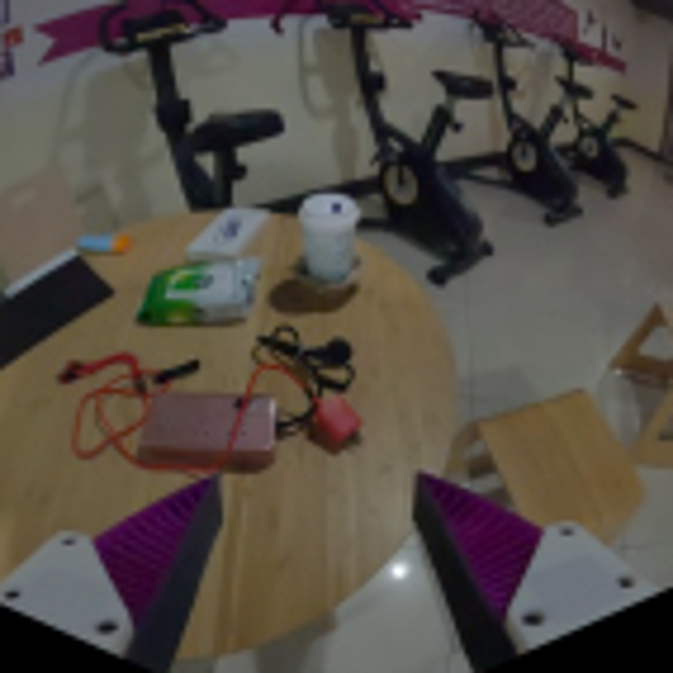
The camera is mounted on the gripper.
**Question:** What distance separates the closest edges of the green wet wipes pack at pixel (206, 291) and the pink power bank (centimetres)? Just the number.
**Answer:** 17.6

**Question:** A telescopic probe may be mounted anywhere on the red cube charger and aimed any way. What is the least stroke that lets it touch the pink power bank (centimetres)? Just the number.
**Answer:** 4.5

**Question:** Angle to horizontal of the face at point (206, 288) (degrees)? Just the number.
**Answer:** 4

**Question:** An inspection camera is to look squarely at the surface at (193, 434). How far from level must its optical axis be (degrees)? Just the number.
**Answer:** 87

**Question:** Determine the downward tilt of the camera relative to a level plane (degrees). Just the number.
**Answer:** 43

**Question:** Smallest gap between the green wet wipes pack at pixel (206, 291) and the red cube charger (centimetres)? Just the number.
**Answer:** 19.0

